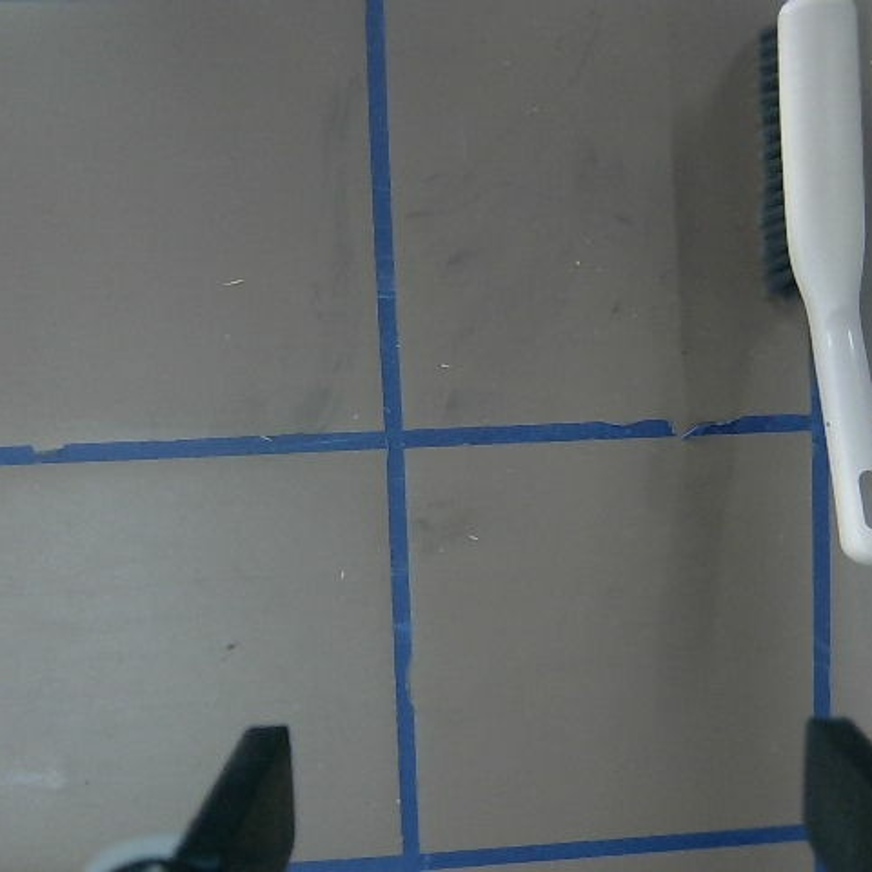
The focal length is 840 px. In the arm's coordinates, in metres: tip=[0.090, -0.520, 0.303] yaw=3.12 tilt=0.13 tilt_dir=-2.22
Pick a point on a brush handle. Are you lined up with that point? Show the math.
Brush handle: at (867, 531)
Where the gripper would land: (467, 545)
Offset right in the picture: about 0.178 m
Offset up in the picture: about 0.013 m
Picture right, in the arm's axes = (cos(yaw), sin(yaw)) = (cos(3.12), sin(3.12)) = (-1.000, 0.022)
Picture up, in the arm's axes = (-sin(yaw), cos(yaw)) = (-0.022, -1.000)
Move = offset right * picture right + offset up * picture up = 0.178 * (-1.000, 0.022) + 0.013 * (-0.022, -1.000) = (-0.178, -0.009) m
New position = tip + move = (0.090, -0.520) + (-0.178, -0.009) = (-0.088, -0.529) m
Distance to move = sqrt((-0.178)^2 + (-0.009)^2) = 0.178 m
Lined up (within 0.02 m)? 0.178 >= 0.02, so no
